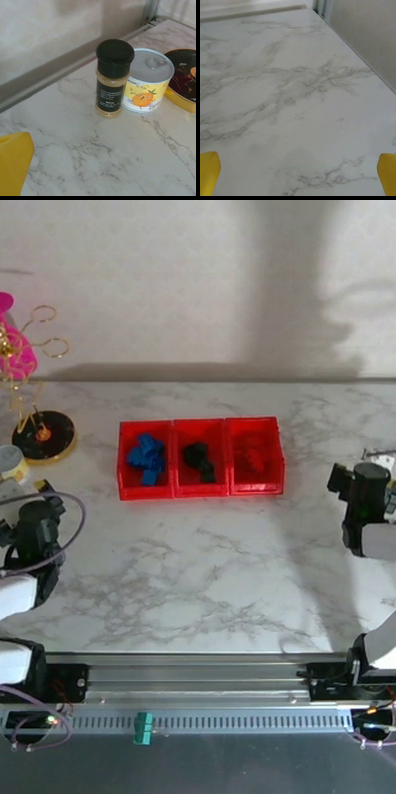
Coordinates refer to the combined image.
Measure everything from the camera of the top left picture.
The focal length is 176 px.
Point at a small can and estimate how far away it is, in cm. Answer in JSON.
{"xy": [149, 81], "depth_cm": 21.9}
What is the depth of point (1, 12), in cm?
23.6
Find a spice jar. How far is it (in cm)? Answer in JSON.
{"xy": [113, 76], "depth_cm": 19.0}
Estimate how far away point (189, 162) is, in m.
0.215
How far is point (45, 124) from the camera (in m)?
0.231
